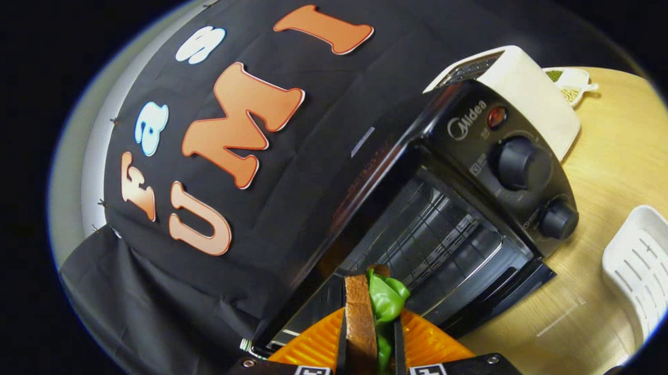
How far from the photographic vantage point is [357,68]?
0.498 m

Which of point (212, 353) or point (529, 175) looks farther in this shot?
point (212, 353)

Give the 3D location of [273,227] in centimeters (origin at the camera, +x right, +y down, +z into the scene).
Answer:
(-18.6, 13.2, 64.5)

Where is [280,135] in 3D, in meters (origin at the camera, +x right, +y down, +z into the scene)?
(-0.142, -0.159, 0.562)

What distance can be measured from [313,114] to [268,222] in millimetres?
370

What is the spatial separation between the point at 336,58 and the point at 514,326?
0.676 m

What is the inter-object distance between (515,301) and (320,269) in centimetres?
17.1

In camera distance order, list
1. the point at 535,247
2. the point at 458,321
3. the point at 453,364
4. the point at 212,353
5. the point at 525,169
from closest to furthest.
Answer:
1. the point at 453,364
2. the point at 525,169
3. the point at 535,247
4. the point at 458,321
5. the point at 212,353

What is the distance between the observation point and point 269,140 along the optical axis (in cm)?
56.8

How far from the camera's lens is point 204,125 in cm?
55.7

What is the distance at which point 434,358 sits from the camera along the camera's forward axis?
0.057 metres

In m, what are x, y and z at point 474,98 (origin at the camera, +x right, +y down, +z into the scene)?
(0.063, -0.052, 0.083)

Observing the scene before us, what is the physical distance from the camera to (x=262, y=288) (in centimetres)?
73.3

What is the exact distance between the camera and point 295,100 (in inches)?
20.96

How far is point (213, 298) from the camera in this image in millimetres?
739

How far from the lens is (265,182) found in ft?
1.977

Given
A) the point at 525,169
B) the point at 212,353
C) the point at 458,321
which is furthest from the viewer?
the point at 212,353

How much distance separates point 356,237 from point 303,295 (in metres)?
0.062

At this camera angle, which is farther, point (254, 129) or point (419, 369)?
point (254, 129)

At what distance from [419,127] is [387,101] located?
19.27 inches

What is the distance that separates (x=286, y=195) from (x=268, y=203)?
0.063 m

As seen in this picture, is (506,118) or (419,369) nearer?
(419,369)

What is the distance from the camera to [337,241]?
4.48 inches
